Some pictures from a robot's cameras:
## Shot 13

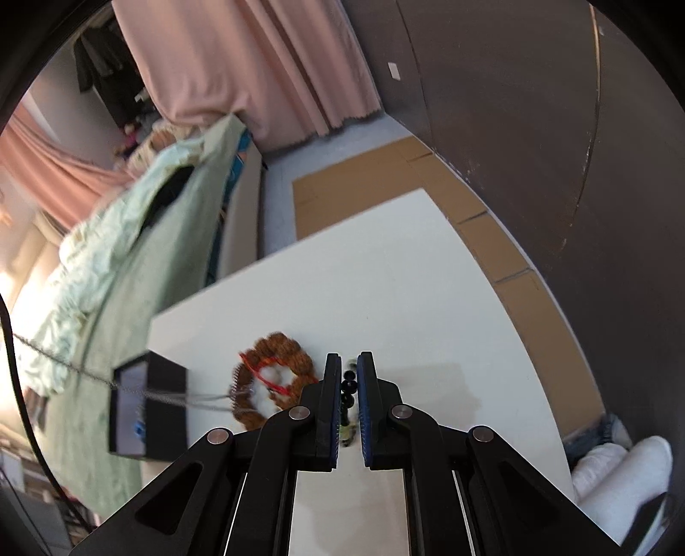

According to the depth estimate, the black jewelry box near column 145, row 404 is 0.193 metres from the camera.
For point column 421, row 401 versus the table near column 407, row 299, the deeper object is the table near column 407, row 299.
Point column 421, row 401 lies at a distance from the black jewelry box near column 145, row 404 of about 0.261 metres.
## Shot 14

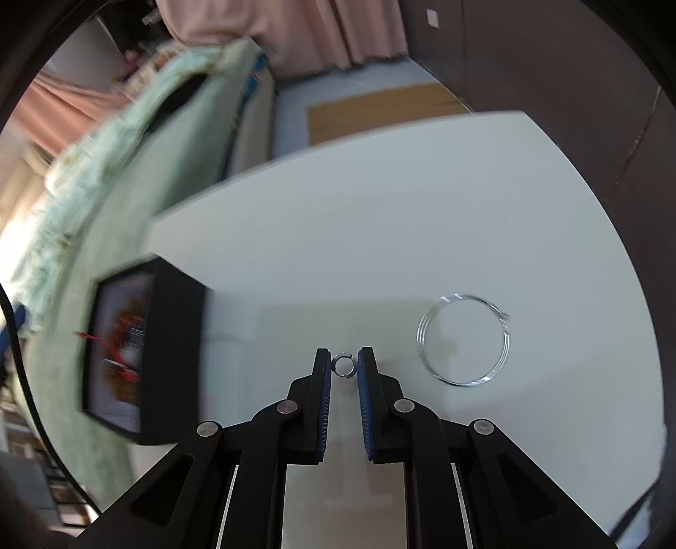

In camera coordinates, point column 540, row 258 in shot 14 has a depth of 0.133 metres.
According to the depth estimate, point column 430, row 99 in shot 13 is 0.742 metres from the camera.
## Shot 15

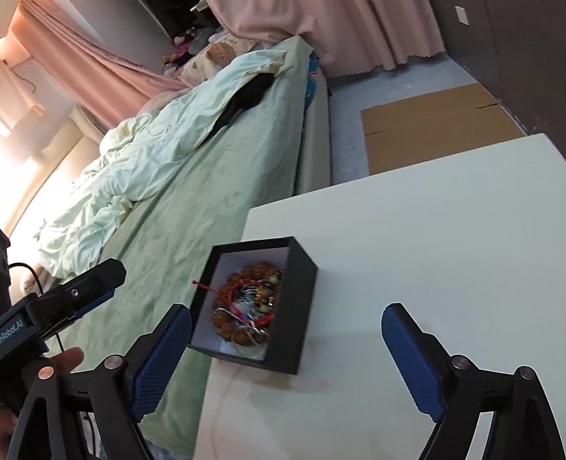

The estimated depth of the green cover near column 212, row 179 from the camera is 0.553 metres.
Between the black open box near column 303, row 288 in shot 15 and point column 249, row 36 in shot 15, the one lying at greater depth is point column 249, row 36 in shot 15.
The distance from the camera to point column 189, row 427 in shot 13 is 0.229 metres.
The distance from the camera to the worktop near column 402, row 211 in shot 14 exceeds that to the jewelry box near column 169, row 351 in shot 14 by 0.032 metres.
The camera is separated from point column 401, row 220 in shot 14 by 0.170 metres.
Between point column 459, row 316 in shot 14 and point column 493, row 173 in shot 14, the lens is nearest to point column 459, row 316 in shot 14.
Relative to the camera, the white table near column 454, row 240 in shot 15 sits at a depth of 0.212 metres.
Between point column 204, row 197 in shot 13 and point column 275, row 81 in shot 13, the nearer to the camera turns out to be point column 204, row 197 in shot 13.
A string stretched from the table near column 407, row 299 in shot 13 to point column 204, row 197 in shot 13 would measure 0.707 metres.
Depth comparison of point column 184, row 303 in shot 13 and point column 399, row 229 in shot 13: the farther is point column 184, row 303 in shot 13.
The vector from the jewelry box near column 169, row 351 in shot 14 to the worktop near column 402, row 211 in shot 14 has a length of 0.183 metres.
